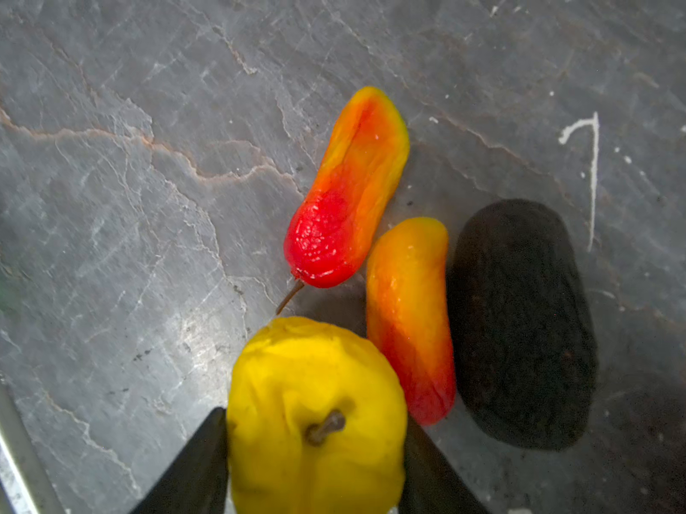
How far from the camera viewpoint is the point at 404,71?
0.514 ft

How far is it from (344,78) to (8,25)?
0.189m

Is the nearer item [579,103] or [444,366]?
[444,366]

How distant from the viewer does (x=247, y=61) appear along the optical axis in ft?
0.494

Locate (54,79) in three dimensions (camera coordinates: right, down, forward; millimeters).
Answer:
(-158, -91, 142)

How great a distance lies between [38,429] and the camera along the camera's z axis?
5.13 inches

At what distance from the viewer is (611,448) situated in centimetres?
15.2

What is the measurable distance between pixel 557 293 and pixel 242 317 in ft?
0.432

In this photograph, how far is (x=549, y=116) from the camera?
0.529 ft

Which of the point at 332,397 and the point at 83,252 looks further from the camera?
the point at 83,252

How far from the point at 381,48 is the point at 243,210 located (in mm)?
110

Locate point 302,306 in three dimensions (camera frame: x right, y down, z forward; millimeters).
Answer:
(-22, 23, 144)

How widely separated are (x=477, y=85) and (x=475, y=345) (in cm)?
12.7

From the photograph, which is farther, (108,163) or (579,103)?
(579,103)

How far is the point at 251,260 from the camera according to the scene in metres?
0.144

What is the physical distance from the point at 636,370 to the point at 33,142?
0.328 meters

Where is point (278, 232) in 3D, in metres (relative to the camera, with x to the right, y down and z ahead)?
(-0.034, -0.012, 0.146)

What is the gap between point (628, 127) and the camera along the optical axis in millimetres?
164

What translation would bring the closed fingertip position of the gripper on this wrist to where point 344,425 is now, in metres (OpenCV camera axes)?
(0.010, -0.008, -0.018)

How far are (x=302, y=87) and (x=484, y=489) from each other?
0.687ft

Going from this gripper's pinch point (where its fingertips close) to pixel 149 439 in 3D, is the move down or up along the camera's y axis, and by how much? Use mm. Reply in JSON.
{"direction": "down", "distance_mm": 35}

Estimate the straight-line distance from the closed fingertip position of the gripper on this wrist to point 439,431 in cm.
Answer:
8.2

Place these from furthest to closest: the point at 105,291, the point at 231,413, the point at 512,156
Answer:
1. the point at 512,156
2. the point at 105,291
3. the point at 231,413

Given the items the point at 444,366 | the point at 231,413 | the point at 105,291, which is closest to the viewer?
the point at 231,413

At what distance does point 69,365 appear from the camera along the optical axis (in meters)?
0.134

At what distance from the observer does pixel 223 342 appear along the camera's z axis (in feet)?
0.460

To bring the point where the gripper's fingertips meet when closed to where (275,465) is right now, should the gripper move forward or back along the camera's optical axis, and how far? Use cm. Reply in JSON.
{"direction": "back", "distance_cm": 2.2}
